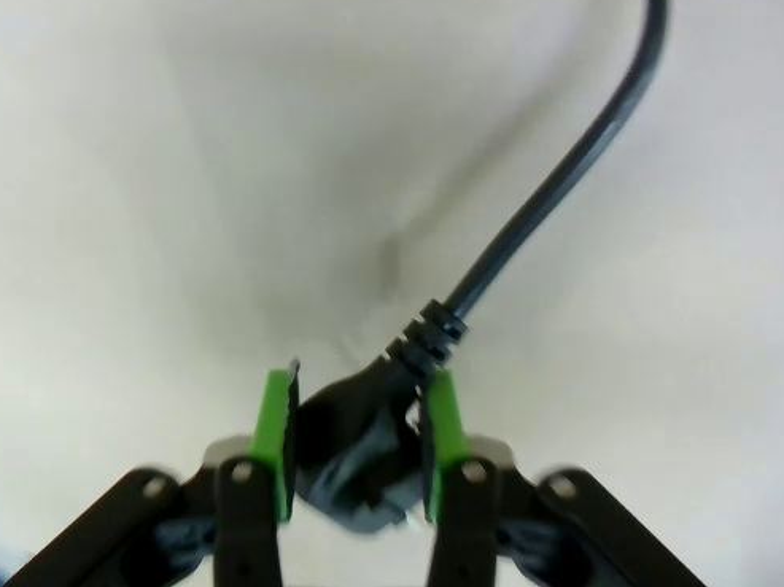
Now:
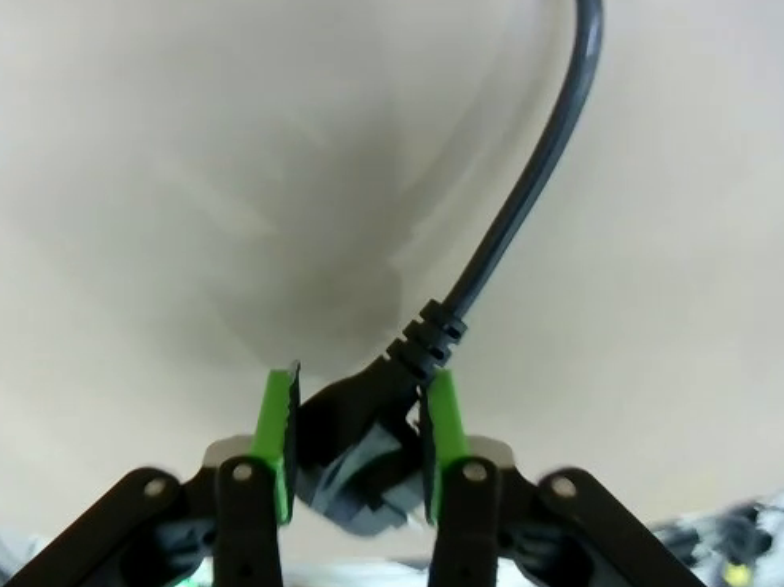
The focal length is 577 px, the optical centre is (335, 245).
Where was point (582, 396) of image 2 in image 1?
[744, 564]
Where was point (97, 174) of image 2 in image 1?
[586, 411]
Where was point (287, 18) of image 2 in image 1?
[755, 353]
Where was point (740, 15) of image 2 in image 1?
out of view
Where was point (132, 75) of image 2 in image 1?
[657, 359]
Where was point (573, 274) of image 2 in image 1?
[782, 501]
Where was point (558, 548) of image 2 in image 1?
on the gripper
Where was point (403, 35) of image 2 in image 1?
out of view
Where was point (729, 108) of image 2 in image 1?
out of view
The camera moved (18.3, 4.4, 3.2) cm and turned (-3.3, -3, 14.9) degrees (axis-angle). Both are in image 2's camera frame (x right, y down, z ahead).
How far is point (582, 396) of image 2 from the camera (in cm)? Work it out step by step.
Match in image 1: (744, 564)
Lens distortion: too large to triangulate
Depth by eye ≈ 18.4 cm
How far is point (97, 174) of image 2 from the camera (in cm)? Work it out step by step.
Match in image 1: (586, 411)
Lens distortion: too large to triangulate
Depth by eye ≈ 15.8 cm
